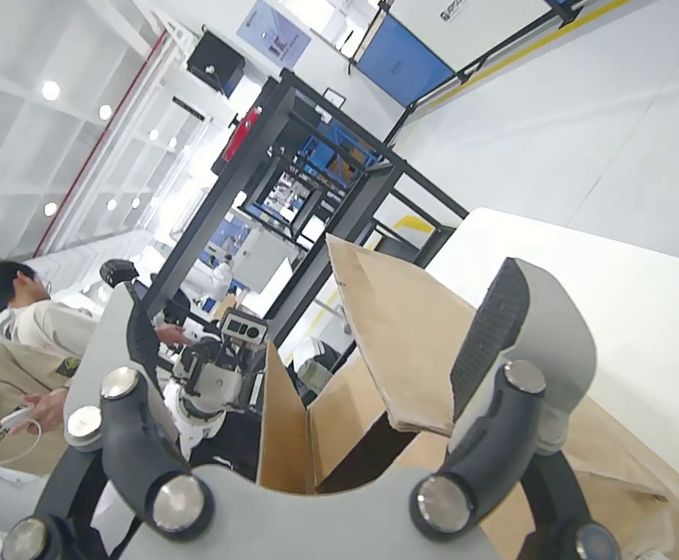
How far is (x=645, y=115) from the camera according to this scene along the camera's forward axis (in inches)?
48.01

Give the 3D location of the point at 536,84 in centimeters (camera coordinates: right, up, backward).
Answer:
(119.1, 115.1, -206.3)

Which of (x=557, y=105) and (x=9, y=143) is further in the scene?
(x=9, y=143)

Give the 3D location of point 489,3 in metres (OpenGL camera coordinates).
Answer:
(1.062, 1.922, -2.323)

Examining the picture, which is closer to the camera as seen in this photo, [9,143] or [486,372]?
[486,372]

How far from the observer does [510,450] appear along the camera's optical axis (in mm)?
71

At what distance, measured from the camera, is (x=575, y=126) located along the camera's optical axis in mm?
1541

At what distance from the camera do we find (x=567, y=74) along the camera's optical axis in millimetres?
1817

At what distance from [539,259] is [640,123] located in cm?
120.5

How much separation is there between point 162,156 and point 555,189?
5.766 m

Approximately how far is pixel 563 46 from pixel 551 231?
2.281 meters

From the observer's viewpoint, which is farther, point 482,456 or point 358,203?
point 358,203

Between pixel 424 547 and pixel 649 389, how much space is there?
0.352 meters

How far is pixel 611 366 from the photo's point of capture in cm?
34.7

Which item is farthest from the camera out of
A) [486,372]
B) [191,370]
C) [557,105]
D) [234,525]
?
[557,105]

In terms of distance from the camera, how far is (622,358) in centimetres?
34.2

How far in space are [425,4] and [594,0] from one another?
1201 millimetres

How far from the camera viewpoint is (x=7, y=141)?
3.651 metres

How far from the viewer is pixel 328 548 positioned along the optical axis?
6.3 cm

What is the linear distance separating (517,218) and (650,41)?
1.588 m

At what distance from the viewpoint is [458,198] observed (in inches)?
83.27

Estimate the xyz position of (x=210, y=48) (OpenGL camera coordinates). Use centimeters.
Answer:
(-148.7, 256.0, -375.1)

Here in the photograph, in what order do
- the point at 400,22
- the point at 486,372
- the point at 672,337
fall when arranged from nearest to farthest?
the point at 486,372, the point at 672,337, the point at 400,22
